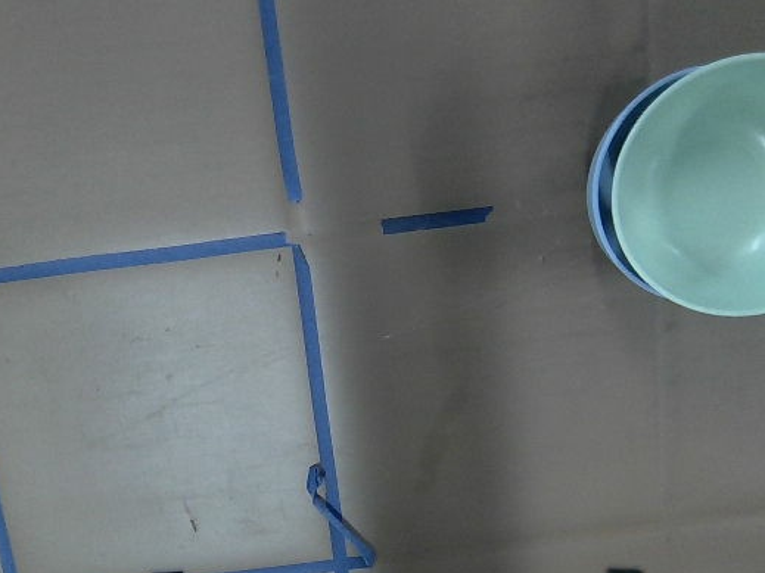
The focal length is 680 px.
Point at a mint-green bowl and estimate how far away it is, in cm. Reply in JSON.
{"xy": [714, 174], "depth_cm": 43.3}
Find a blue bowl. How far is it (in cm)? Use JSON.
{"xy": [609, 149], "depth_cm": 39.6}
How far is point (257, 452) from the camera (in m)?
0.482
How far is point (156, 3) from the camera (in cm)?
42.4
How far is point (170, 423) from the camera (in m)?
0.476
